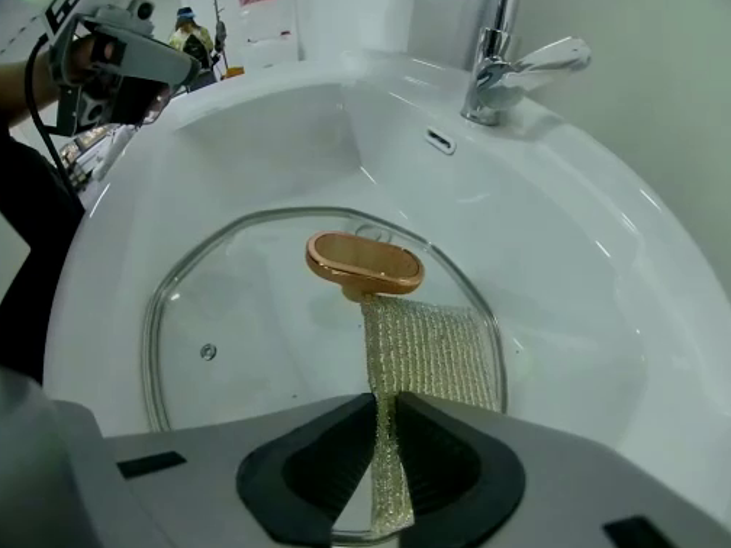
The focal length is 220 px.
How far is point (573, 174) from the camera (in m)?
0.175
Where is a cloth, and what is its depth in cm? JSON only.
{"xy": [434, 354], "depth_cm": 12.7}
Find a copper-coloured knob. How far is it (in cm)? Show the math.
Position in the image: (364, 263)
Edges: (306, 256), (419, 283)
Span in pixels = √((419 - 306)² + (283 - 256)²) = 116 px
Actual span ≈ 6.9 cm
Distance from the camera = focal length × actual span / span in pixels = 220 × 6.9 / 116 = 13.1 cm
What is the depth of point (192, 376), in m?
0.199
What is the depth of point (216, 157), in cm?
29.3
